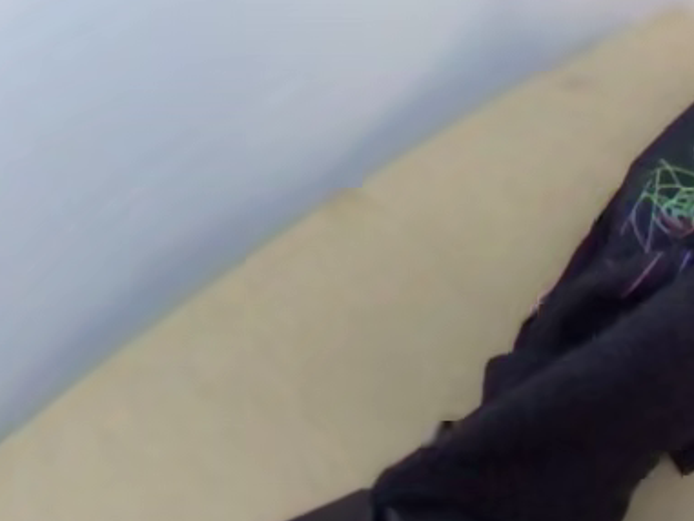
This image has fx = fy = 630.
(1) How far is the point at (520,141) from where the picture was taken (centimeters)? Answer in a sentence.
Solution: Relative to the camera, the point at (520,141) sits at a depth of 60.8 cm.
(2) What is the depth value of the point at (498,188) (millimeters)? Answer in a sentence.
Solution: From where the picture was taken, the point at (498,188) is about 564 mm away.
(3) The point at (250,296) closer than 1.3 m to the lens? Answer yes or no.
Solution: Yes.
